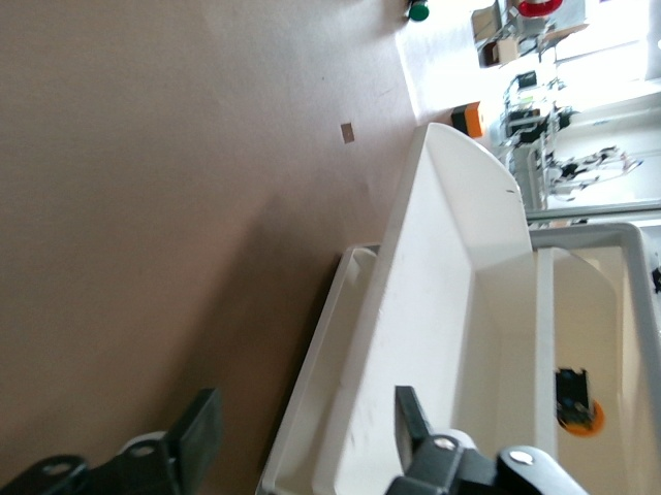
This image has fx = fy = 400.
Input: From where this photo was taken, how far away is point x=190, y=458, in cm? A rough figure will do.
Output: Around 12 cm
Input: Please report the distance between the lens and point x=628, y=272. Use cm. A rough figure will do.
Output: Around 33 cm
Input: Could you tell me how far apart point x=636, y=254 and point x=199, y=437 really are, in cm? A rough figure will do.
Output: Around 35 cm
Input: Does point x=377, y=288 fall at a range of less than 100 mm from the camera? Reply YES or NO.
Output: NO
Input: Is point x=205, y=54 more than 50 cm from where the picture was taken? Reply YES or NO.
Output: NO
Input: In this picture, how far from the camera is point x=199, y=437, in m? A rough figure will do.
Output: Around 0.13 m
